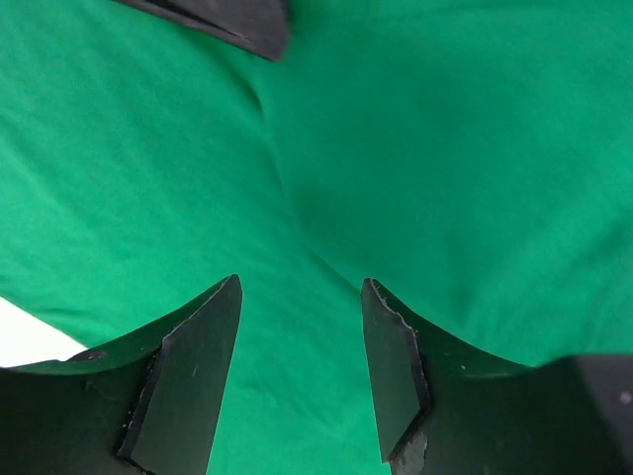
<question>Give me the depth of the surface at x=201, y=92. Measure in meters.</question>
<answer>0.196 meters</answer>
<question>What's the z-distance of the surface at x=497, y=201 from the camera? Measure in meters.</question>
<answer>0.171 meters</answer>
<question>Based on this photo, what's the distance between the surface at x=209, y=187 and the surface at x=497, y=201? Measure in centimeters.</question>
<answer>14.7 centimeters</answer>
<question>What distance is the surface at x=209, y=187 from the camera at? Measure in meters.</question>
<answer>0.214 meters</answer>
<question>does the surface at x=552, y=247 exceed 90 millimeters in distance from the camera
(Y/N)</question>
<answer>Y</answer>
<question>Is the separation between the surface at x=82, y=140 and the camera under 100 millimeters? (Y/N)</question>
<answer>N</answer>
